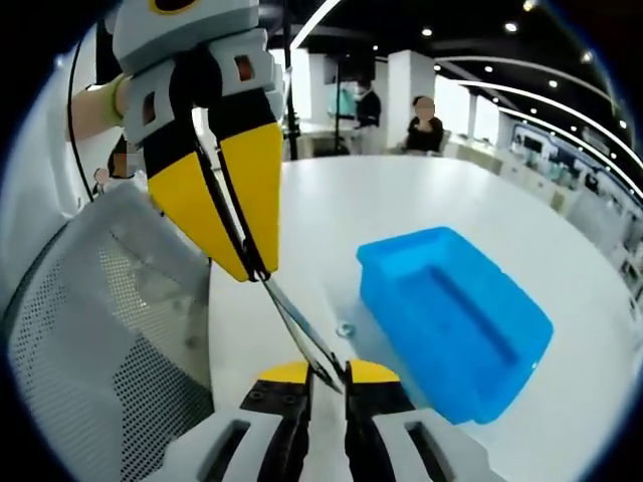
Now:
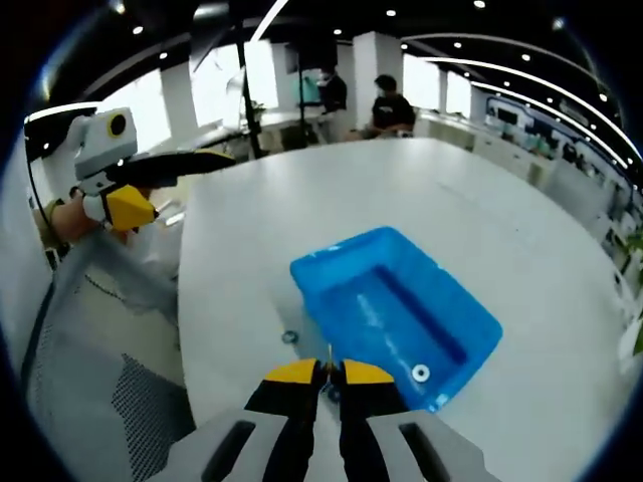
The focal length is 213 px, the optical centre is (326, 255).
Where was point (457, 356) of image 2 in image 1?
[509, 356]
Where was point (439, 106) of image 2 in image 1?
[468, 131]
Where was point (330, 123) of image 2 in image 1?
[363, 138]
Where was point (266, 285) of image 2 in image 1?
[317, 275]
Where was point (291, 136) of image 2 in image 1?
[324, 148]
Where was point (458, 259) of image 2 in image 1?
hidden
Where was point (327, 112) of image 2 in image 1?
[360, 127]
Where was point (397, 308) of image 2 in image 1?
[452, 308]
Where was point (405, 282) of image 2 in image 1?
[458, 283]
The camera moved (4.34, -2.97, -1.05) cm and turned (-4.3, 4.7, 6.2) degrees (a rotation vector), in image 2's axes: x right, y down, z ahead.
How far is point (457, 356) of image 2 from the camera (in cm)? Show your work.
Match in image 1: (509, 356)
Lens distortion: too large to triangulate
Depth ≈ 16.0 cm
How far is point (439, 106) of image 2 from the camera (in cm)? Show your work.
Match in image 1: (468, 131)
Lens distortion: too large to triangulate
Depth ≈ 391.1 cm
